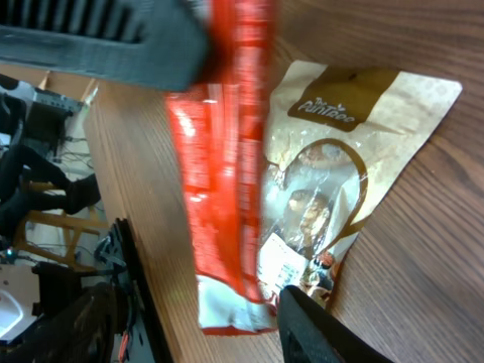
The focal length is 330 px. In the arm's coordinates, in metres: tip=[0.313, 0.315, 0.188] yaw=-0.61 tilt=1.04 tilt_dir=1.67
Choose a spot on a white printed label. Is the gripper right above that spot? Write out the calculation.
White printed label: at (281, 262)
Where the gripper would land: (255, 297)
Offset right in the picture ≈ -0.086 m, after correcting for the viewing angle (in raw pixels, the point is right of the landing spot)
Offset up in the picture ≈ 0.019 m
Picture right, in the arm's axes = (cos(yaw), sin(yaw)) = (cos(-0.61), sin(-0.61)) = (0.820, -0.573)
Picture up, in the arm's axes = (-sin(yaw), cos(yaw)) = (0.573, 0.820)
Move = offset right × picture right + offset up × picture up = -0.086 × (0.820, -0.573) + 0.019 × (0.573, 0.820) = (-0.060, 0.065) m
Goal = tip + move = (0.313, 0.315) + (-0.060, 0.065) = (0.253, 0.380) m
Distance to move = √((-0.060)² + 0.065²) = 0.088 m
Lined up (within 0.02 m)? 0.088 ≥ 0.02, so no
